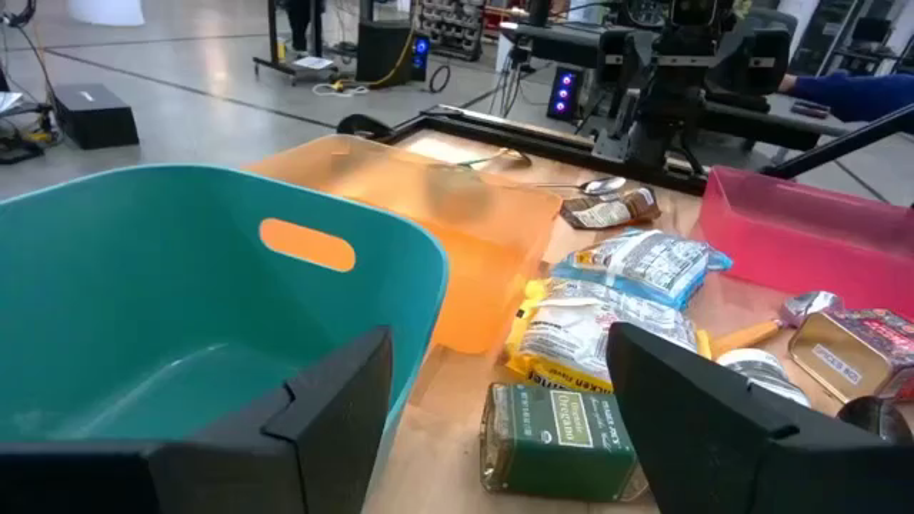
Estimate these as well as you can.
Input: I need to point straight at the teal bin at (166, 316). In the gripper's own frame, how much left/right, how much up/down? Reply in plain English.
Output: To center the teal bin at (166, 316) on the tool axis, the gripper moves 7.0 inches left and 2.5 inches down.
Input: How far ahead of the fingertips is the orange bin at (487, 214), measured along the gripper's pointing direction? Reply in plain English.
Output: Approx. 14.3 inches.
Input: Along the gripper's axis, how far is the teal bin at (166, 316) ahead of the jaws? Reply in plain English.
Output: The teal bin at (166, 316): 5.4 inches.
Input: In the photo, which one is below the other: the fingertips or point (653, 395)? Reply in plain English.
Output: Point (653, 395) appears below the fingertips in the photo.
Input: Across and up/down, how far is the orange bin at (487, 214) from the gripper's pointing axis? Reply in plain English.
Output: It's 0.6 inches right and 2.4 inches down in the gripper's frame.
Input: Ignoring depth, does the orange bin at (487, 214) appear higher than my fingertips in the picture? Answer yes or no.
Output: Yes.
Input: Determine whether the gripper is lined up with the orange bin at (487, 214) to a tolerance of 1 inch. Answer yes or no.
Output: no
